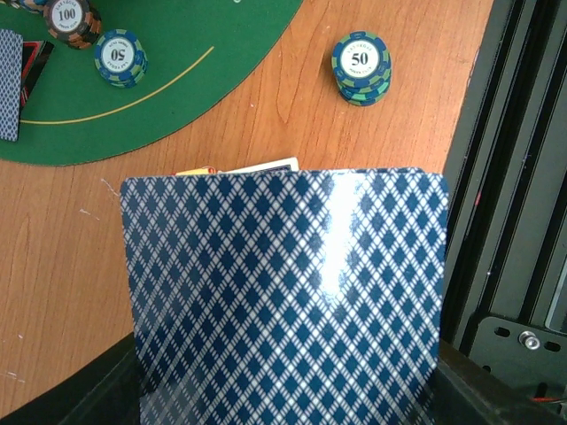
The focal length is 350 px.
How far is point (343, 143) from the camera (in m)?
0.266
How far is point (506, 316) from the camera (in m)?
0.260
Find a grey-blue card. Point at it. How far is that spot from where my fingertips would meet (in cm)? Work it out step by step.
Where the fingertips would meet: pixel (282, 339), depth ~ 9.5 cm
Grey-blue card: pixel (286, 289), depth ~ 5.9 cm
Forward = object depth - fingertip depth = 5.9 - 9.5 = -3.6 cm
Right of the fingertips ~ 0.0 cm
Down from the fingertips ~ -2.2 cm
Total distance = sqrt(forward**2 + right**2 + down**2) = sqrt((-3.6)**2 + 0.0**2 + (-2.2)**2) = 4.2 cm
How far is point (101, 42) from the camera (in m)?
0.270
